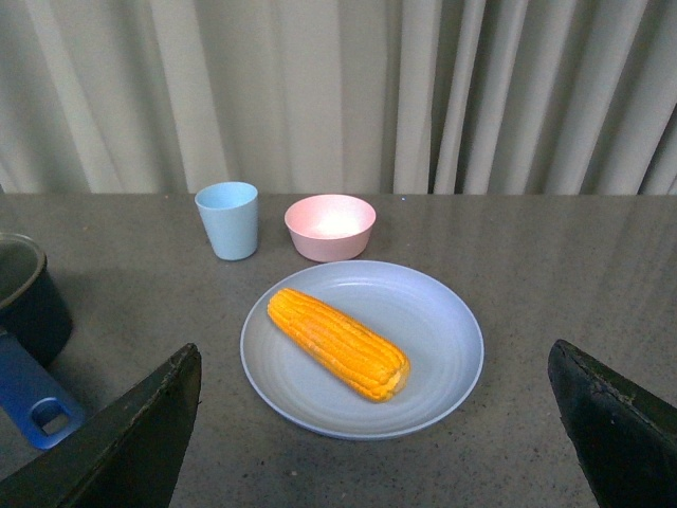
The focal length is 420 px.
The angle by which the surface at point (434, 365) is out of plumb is 85 deg.
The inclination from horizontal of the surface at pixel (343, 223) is 62 deg.
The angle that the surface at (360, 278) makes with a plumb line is 47 deg.
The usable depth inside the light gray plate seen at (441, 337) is 24 millimeters.
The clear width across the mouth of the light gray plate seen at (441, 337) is 219 millimeters.
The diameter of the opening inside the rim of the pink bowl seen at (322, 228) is 110 millimeters.
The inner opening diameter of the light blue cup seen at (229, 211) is 73 millimeters.
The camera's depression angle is 32 deg.
